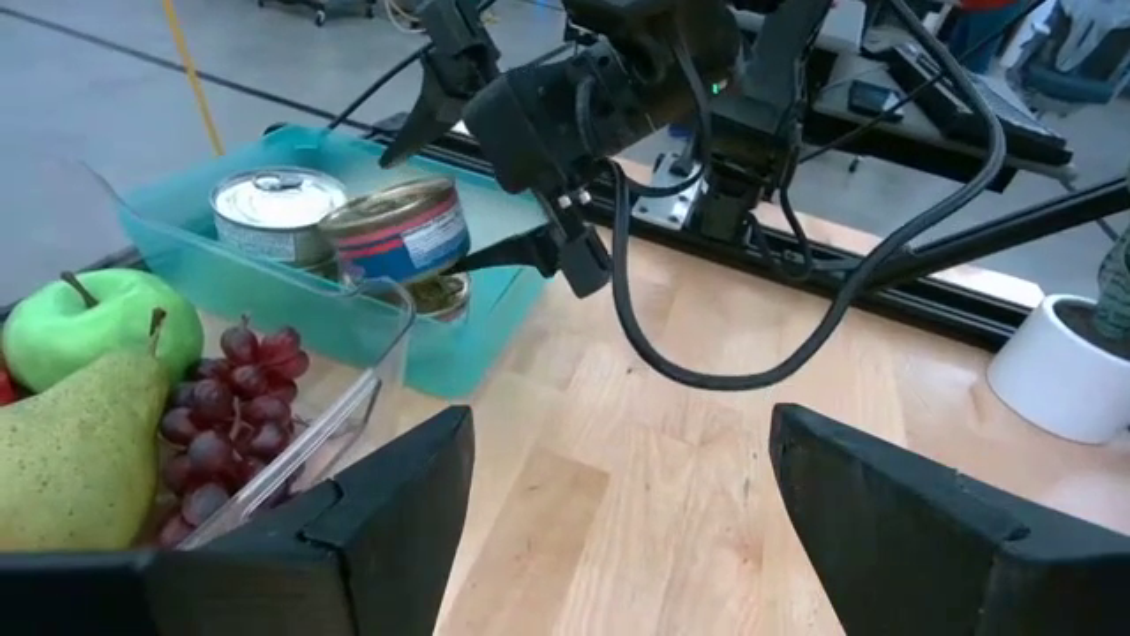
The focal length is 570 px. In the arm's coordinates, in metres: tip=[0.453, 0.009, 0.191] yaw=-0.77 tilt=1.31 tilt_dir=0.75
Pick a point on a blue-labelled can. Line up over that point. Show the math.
Blue-labelled can: at (396, 230)
Spot straight below the gripper: below the picture
Gap right in the picture ≈ -0.097 m
Gap up in the picture ≈ 0.224 m
Picture right, in the arm's axes = (cos(yaw), sin(yaw)) = (cos(-0.77), sin(-0.77)) = (0.718, -0.696)
Picture up, in the arm's axes = (-sin(yaw), cos(yaw)) = (0.696, 0.718)
Move = gap right × picture right + gap up × picture up = -0.097 × (0.718, -0.696) + 0.224 × (0.696, 0.718) = (0.086, 0.228) m
Goal = tip + move = (0.453, 0.009) + (0.086, 0.228) = (0.539, 0.237) m
Distance to move = √(0.086² + 0.228²) = 0.244 m
Lined up already (within 0.02 m)? 0.244 ≥ 0.02, so no
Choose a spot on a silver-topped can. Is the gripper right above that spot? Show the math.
Silver-topped can: at (274, 200)
Spot straight below the gripper: below the picture
Gap right in the picture ≈ -0.192 m
Gap up in the picture ≈ 0.279 m
Picture right, in the arm's axes = (cos(yaw), sin(yaw)) = (cos(-0.77), sin(-0.77)) = (0.718, -0.696)
Picture up, in the arm's axes = (-sin(yaw), cos(yaw)) = (0.696, 0.718)
Move = gap right × picture right + gap up × picture up = -0.192 × (0.718, -0.696) + 0.279 × (0.696, 0.718) = (0.056, 0.334) m
Goal = tip + move = (0.453, 0.009) + (0.056, 0.334) = (0.509, 0.343) m
Distance to move = √(0.056² + 0.334²) = 0.339 m
Lined up (within 0.02 m)? 0.339 ≥ 0.02, so no
